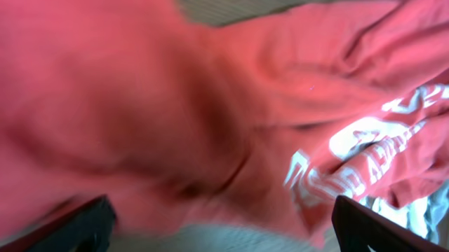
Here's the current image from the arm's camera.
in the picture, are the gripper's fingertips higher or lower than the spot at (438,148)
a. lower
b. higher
a. lower
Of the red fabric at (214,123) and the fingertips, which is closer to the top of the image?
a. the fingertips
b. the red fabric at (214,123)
b. the red fabric at (214,123)
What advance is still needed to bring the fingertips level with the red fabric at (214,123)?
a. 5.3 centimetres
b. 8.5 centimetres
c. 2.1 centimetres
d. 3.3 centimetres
a. 5.3 centimetres
